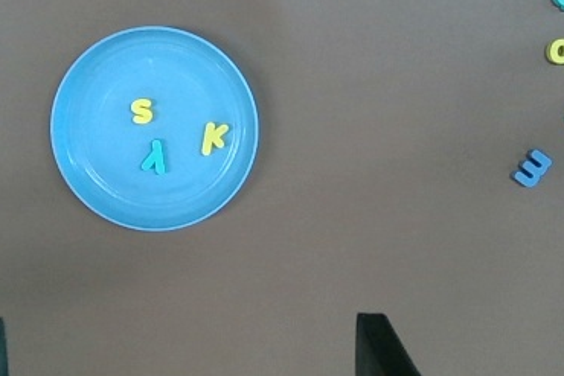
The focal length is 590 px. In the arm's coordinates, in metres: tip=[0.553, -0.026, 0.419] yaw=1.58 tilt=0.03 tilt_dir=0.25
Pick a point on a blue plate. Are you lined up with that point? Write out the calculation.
Blue plate: pixel (93, 137)
Going straight down, the gripper lands at: (207, 115)
Error right in the picture ≈ -0.113 m
Error up in the picture ≈ -0.019 m
Picture right, in the arm's axes = (cos(yaw), sin(yaw)) = (cos(1.58), sin(1.58)) = (-0.009, 1.000)
Picture up, in the arm's axes = (-sin(yaw), cos(yaw)) = (-1.000, -0.009)
Move = error right · picture right + error up · picture up = -0.113 · (-0.009, 1.000) + (-0.019) · (-1.000, -0.009) = (0.020, -0.113) m
New position = tip + move = (0.553, -0.026) + (0.020, -0.113) = (0.573, -0.139) m
Length of the move = √(0.020² + (-0.113)²) = 0.115 m
Lined up (within 0.02 m)? 0.115 ≥ 0.02, so no
